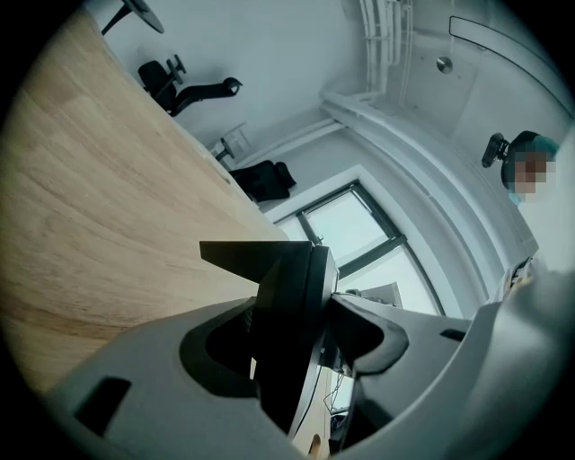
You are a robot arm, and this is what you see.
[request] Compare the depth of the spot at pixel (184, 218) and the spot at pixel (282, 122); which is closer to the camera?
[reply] spot at pixel (184, 218)
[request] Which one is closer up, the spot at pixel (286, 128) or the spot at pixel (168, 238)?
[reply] spot at pixel (168, 238)
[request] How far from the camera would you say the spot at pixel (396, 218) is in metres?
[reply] 1.29
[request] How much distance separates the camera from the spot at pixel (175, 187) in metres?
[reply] 0.17
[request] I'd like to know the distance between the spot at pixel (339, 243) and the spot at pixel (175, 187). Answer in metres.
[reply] 1.57
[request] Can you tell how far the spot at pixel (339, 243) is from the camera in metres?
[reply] 1.54
